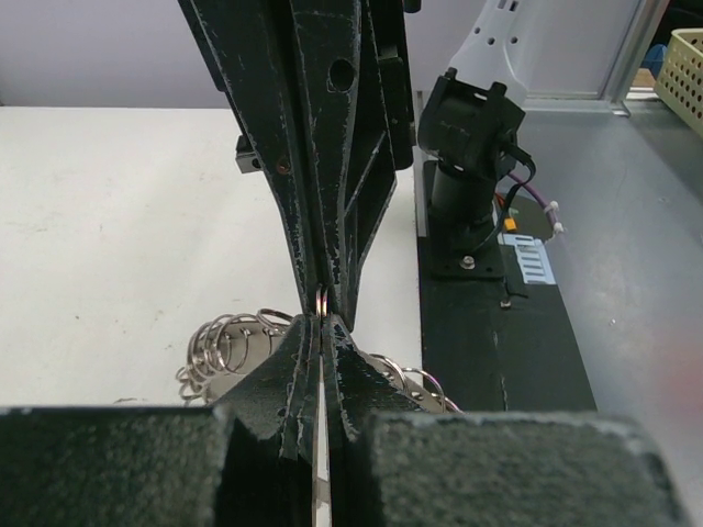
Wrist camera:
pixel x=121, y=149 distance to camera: 60.9 cm
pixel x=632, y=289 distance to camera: 45.3 cm
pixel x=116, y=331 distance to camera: 40.1 cm
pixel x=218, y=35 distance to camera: 14.3 cm
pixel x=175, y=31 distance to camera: 65.7 cm
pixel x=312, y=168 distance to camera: 14.6 cm
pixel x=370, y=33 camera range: 15.7 cm
